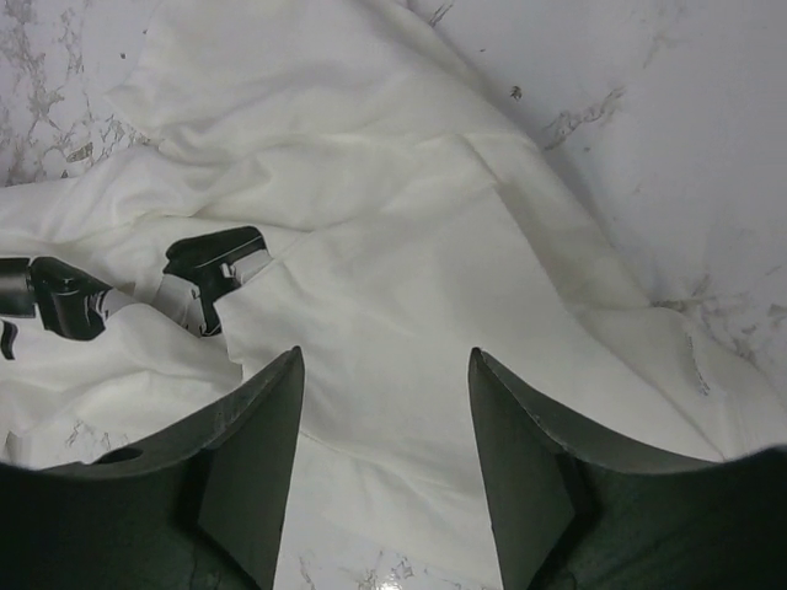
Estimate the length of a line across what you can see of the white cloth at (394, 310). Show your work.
True span ≈ 25.5 cm
Edges: (340, 524), (459, 60)
Span in pixels = √((459 - 340)² + (524 - 60)²) = 479 px
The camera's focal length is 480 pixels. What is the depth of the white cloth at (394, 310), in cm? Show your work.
Depth = focal length × true span / span in pixels = 480 × 25.5 / 479 = 25.6 cm
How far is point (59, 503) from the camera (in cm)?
4.5
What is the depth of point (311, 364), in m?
0.271
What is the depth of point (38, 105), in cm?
33.1
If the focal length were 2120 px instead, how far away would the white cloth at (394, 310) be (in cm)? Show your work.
Depth = focal length × true span / span in pixels = 2120 × 25.5 / 479 = 112.9 cm
